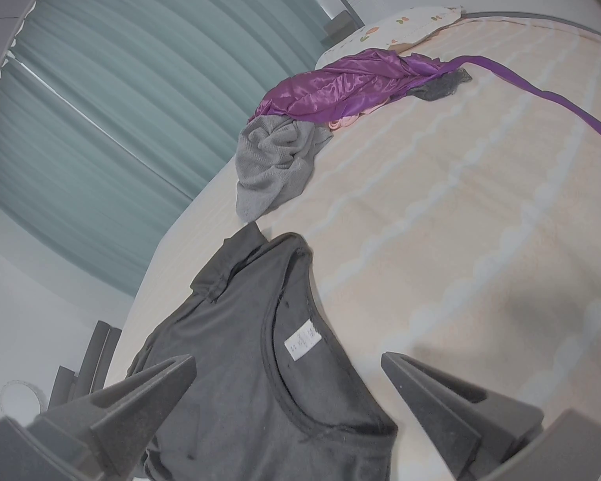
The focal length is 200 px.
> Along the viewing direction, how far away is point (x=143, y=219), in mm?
about 1522 mm
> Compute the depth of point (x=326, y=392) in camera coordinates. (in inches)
about 4.8 in
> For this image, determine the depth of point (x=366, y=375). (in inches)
about 4.6 in
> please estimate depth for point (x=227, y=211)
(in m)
about 0.513 m
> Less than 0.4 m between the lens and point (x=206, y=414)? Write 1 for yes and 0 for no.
1
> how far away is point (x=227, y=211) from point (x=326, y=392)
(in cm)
about 48.1 cm
